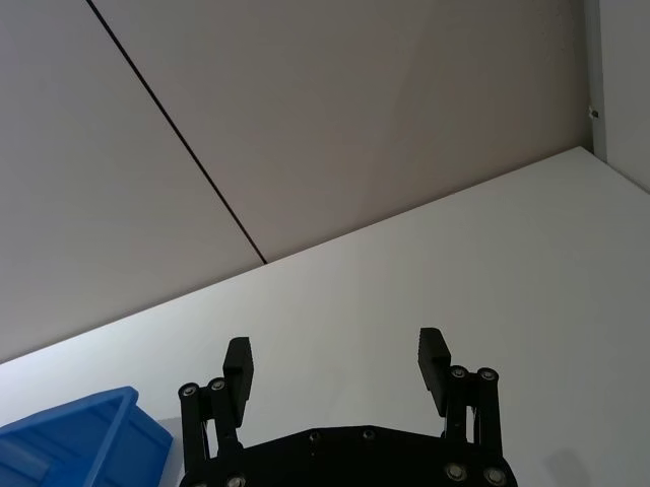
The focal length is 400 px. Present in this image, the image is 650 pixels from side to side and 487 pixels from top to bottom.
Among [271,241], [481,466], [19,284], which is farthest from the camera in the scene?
[19,284]

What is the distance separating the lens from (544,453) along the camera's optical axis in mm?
251

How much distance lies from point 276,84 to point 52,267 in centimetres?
42.1

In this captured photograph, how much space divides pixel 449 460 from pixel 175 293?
0.553 metres

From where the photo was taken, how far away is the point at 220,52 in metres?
0.405

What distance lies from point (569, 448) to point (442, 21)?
376 millimetres

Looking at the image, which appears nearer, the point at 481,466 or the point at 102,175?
the point at 481,466

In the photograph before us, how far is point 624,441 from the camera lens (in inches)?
9.38

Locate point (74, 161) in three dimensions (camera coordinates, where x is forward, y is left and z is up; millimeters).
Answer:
(473, 296, 98)

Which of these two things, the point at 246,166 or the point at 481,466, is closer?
the point at 481,466

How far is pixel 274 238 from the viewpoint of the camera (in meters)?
0.546

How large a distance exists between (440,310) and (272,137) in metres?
0.264

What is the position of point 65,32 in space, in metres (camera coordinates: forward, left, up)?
(0.392, 0.254, 0.209)

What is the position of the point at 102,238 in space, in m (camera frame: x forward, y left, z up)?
(0.540, 0.300, 0.007)

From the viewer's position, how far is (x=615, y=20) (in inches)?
13.25

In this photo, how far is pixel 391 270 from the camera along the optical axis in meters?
0.441

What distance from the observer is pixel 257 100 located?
1.428 feet

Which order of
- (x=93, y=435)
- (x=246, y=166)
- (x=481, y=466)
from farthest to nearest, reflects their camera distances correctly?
(x=246, y=166)
(x=93, y=435)
(x=481, y=466)

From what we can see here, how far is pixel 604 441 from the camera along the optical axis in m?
0.242

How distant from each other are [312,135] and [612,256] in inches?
12.44

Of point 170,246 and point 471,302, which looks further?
point 170,246

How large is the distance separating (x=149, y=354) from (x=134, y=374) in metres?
0.030

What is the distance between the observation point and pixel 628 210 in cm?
36.0
